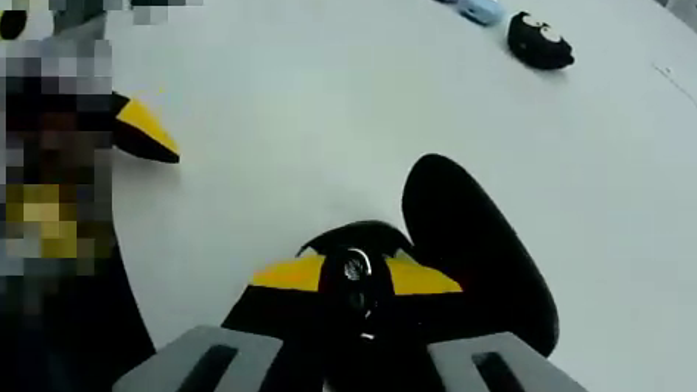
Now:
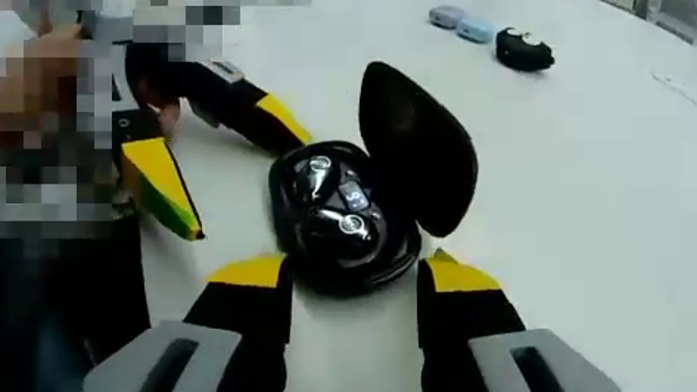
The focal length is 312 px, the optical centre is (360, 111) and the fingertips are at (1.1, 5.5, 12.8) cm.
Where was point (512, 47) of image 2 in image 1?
[530, 41]
